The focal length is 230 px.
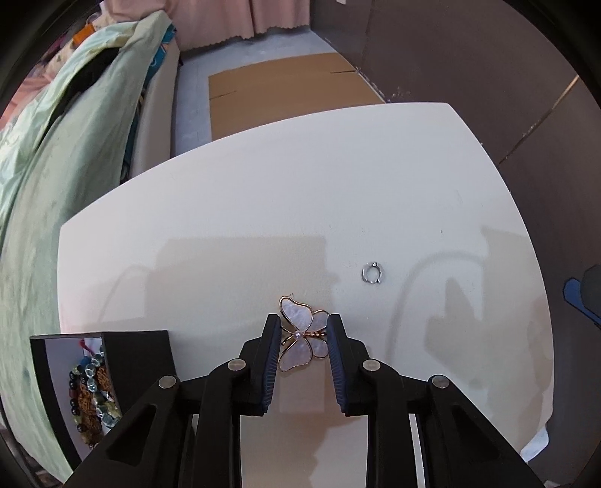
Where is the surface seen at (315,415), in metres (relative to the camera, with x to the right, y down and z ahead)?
(0.008, 0.097, 0.105)

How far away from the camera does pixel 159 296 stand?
127 millimetres

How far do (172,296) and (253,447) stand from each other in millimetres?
109

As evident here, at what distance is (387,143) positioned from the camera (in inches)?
6.18

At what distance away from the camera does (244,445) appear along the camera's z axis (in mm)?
98

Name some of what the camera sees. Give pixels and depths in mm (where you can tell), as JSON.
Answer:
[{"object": "white table", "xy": [262, 210], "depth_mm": 143}, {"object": "dark wall", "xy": [488, 75]}, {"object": "pearly white butterfly brooch", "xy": [302, 338], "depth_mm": 118}, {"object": "small silver ring", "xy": [372, 273]}, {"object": "green blanket", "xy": [56, 158]}, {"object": "black jewelry box", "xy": [100, 379]}]

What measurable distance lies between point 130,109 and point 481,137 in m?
0.839

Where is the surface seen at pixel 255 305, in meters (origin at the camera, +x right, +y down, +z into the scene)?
(-0.026, 0.035, 0.126)

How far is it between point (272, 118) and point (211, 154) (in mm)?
696

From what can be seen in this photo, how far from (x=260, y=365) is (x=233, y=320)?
0.052 m

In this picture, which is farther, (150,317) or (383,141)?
(383,141)

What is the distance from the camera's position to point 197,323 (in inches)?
4.82

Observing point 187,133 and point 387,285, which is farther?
point 187,133

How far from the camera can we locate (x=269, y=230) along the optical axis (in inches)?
5.46

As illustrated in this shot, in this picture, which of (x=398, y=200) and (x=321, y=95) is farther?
(x=321, y=95)

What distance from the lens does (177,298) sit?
12.7cm

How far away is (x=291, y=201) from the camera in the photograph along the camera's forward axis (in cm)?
14.4

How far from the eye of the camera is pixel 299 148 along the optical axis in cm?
15.6
